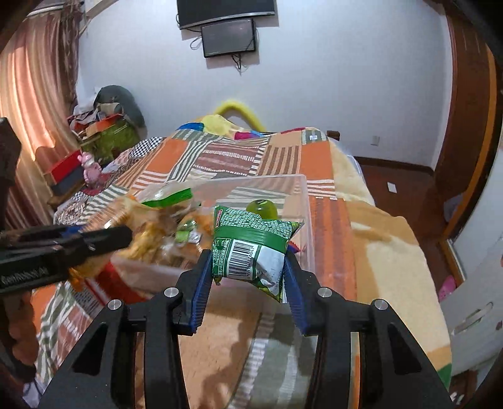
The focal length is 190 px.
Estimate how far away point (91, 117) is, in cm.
119.0
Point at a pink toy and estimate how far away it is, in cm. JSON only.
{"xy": [91, 166], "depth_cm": 85.7}
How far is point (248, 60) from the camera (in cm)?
114.2
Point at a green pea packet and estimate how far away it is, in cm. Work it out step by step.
Location: (248, 249)
Endpoints: (213, 239), (284, 259)
Size in the image = √((284 - 213)² + (259 - 239)²) = 74 px
Real size ≈ 4.4 cm
Depth = focal length × real size / size in the image = 190 × 4.4 / 74 = 11.3 cm
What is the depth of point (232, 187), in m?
0.276
